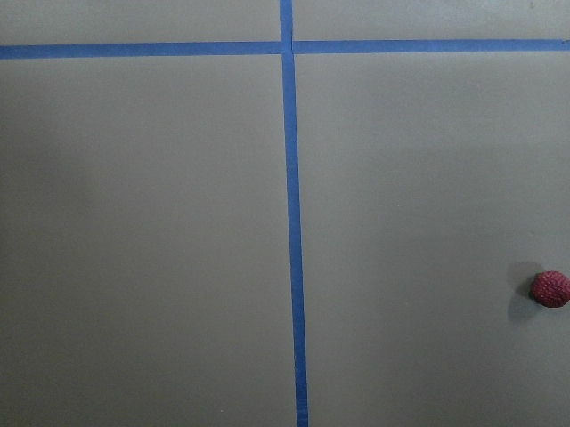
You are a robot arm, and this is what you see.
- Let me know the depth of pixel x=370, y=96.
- 334 mm
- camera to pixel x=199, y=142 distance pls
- 325 mm
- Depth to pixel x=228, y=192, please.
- 330 mm
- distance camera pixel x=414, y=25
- 332 mm
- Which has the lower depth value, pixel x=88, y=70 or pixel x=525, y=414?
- pixel x=88, y=70
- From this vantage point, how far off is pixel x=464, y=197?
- 348 mm
